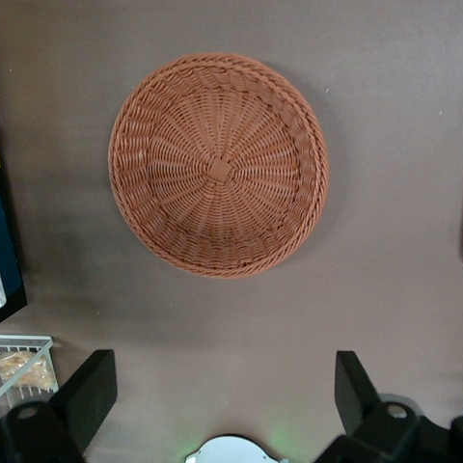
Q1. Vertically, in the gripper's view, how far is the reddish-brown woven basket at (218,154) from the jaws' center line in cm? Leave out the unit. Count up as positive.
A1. 10.4

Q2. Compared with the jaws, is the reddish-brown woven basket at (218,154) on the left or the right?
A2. left

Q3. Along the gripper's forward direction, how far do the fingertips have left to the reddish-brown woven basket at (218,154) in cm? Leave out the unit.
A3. 37.4

